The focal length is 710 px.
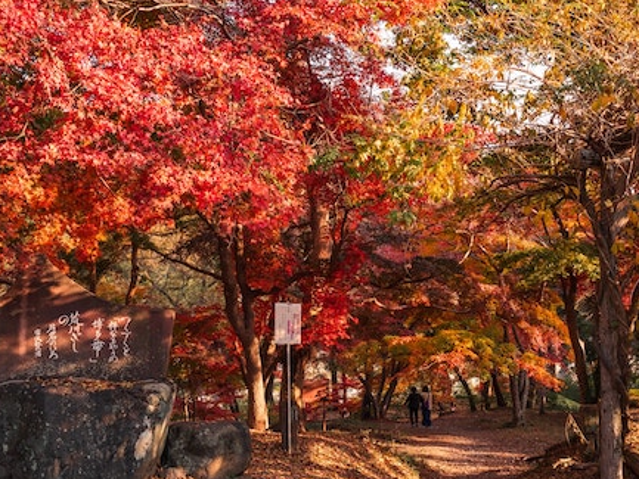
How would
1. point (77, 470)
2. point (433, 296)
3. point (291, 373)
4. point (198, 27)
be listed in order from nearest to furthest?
1. point (77, 470)
2. point (198, 27)
3. point (291, 373)
4. point (433, 296)

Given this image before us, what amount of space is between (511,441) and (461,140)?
48.5 ft

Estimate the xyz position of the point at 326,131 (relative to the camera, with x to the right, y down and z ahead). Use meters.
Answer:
(0.12, -1.62, 10.76)

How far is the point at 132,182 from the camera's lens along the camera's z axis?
991cm

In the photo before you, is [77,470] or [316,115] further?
[316,115]

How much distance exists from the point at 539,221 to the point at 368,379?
475 inches

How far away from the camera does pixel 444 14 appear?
917cm

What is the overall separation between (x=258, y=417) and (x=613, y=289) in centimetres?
794

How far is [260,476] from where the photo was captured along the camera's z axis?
10188 mm

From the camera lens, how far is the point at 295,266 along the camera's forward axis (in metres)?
15.4

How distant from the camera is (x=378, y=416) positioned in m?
26.6

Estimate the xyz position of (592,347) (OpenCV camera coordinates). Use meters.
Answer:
(9.89, 3.90, 25.20)

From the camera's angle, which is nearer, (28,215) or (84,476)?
(84,476)

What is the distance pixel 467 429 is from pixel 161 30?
17.6m

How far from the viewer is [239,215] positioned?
10.8 metres

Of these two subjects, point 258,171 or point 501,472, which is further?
point 501,472

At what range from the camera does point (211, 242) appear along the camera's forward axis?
16.8 m

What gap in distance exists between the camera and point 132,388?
9.13 metres

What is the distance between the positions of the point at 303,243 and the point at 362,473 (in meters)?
6.85

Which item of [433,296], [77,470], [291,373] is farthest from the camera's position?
[433,296]

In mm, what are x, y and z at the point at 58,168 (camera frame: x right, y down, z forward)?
(-3664, -993, 10234)

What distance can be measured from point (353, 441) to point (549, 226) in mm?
6624

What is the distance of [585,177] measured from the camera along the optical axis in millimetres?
9112
